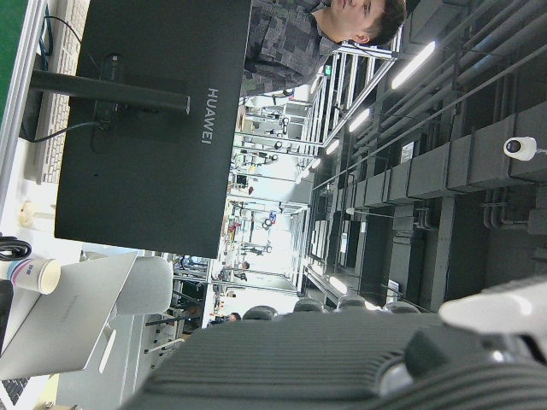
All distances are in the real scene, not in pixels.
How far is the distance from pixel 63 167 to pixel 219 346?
76.0cm

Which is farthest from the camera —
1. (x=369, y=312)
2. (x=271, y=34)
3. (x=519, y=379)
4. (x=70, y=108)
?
(x=271, y=34)

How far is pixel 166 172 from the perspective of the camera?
0.744 metres

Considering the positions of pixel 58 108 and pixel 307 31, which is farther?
pixel 307 31

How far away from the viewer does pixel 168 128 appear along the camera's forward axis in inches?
29.26

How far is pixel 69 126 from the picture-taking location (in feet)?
2.425

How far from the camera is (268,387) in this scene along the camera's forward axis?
0.083 metres

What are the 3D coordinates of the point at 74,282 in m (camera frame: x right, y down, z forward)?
(-0.447, 0.166, 0.885)

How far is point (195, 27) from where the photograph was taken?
2.443ft

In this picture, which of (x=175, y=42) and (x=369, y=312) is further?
(x=175, y=42)

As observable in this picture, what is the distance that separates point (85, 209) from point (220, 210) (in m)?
0.255

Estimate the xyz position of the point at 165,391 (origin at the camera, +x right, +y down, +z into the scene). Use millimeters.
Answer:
(-22, 38, 81)

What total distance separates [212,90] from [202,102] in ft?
0.094

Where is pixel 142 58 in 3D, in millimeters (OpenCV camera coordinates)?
(-250, -282, 747)

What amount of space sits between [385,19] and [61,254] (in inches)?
41.79

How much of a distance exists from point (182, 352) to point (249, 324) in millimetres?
20

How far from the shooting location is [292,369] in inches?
3.46

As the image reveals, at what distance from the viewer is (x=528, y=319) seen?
0.084 meters

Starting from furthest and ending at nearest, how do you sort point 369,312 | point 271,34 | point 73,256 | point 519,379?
point 271,34 > point 73,256 > point 369,312 > point 519,379

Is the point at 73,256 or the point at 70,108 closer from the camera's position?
the point at 70,108

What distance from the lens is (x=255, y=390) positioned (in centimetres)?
8.2

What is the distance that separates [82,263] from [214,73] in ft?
1.772

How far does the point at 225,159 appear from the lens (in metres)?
0.747
